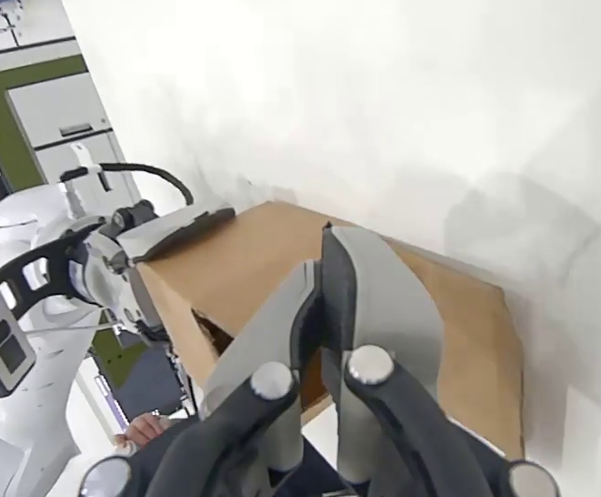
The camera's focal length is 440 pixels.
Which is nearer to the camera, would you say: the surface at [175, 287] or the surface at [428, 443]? Should be the surface at [428, 443].
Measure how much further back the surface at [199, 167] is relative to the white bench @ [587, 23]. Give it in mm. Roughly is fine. The surface at [199, 167] is 281 mm farther back.
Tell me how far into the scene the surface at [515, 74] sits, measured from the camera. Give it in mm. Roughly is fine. Around 103 mm.
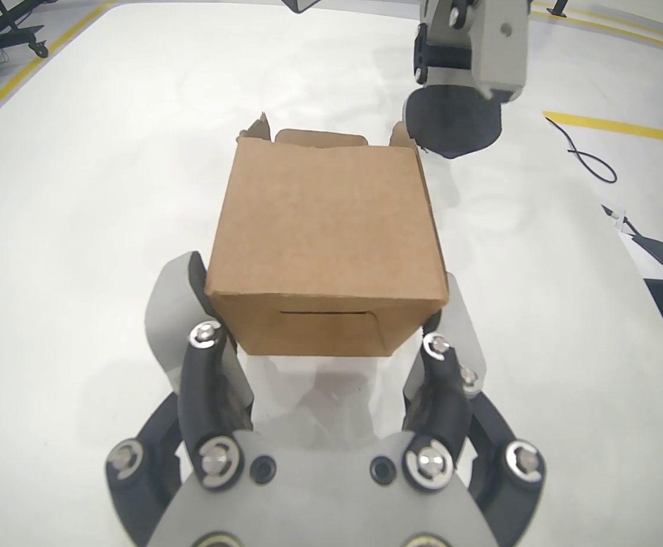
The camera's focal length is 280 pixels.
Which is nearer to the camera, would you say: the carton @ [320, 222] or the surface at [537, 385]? Should be the carton @ [320, 222].
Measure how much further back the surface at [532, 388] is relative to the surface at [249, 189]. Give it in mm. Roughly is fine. The surface at [532, 388] is 49 mm farther back.
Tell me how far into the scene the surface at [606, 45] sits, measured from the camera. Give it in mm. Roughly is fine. Around 1963 mm.
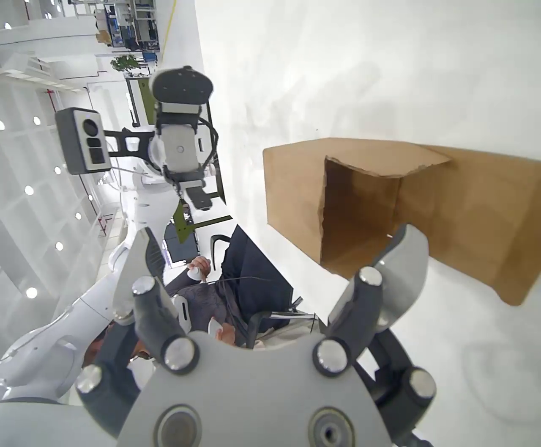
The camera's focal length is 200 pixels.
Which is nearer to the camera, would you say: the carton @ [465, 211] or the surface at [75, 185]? Should be the carton @ [465, 211].
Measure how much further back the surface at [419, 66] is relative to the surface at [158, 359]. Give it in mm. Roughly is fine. The surface at [419, 66] is 66 mm farther back.
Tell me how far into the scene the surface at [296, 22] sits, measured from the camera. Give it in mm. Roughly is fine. Around 207 mm.
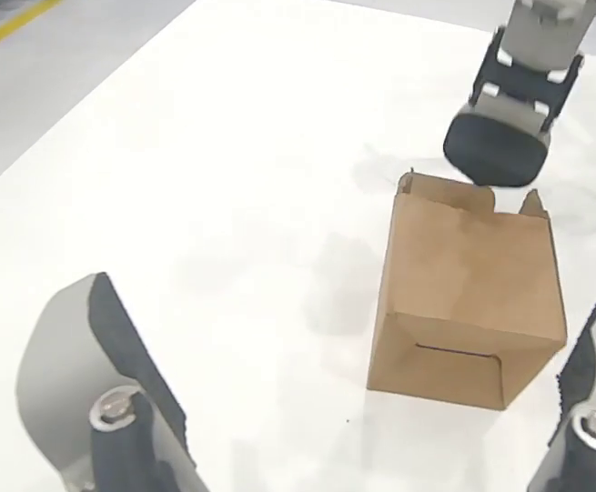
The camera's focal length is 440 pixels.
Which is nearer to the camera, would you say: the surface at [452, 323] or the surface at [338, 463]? Should be the surface at [452, 323].
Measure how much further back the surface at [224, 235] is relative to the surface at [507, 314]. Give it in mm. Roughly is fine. The surface at [224, 235] is 145 mm farther back.
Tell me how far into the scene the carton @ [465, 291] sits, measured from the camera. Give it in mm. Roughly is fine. Around 184 mm.
